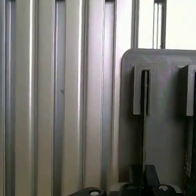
Question: Does the camera see point <23, 124> from a shorter distance than the ram near <143, 124>?
Answer: Nope.

Question: How far is the ram near <143, 124> away from point <23, 124>? [cm]
Answer: 10.0

Question: Guess how far point <90, 55> is from the lens. [cm]
Answer: 18.9

Question: Checking: how far is point <49, 171> from point <66, 182>? [cm]
Answer: 1.7

